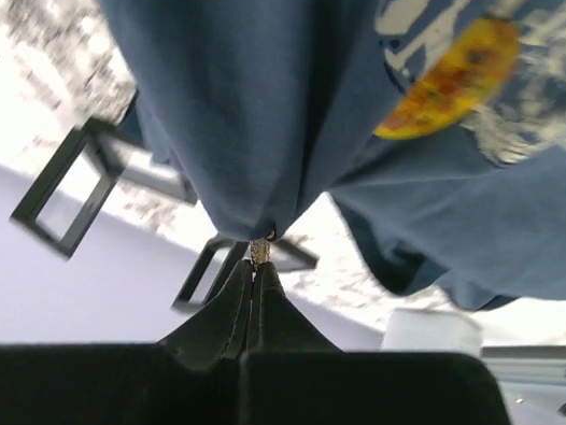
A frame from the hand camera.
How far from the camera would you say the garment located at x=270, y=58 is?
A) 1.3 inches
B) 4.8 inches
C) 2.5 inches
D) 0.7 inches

B) 4.8 inches

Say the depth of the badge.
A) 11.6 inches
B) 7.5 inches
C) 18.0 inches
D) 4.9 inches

D) 4.9 inches

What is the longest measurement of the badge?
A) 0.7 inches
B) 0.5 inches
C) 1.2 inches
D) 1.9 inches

D) 1.9 inches

